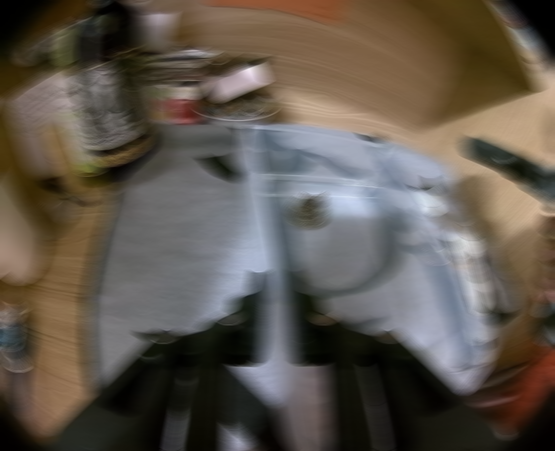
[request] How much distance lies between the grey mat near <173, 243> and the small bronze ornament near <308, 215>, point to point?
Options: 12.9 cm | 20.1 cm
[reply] 12.9 cm
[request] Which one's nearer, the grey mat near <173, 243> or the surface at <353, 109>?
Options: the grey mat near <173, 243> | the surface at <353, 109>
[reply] the grey mat near <173, 243>
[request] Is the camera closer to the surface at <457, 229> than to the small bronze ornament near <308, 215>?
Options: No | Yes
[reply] No
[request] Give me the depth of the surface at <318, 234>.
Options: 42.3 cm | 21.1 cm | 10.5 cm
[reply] 21.1 cm
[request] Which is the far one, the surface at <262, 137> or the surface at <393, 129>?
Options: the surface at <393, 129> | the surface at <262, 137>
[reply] the surface at <393, 129>
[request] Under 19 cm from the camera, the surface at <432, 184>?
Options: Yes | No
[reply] No
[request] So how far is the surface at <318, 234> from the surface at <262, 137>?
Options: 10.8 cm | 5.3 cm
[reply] 10.8 cm
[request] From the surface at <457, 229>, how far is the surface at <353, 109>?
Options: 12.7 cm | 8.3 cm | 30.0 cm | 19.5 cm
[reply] 30.0 cm
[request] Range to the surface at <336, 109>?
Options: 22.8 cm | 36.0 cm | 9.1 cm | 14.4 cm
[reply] 36.0 cm
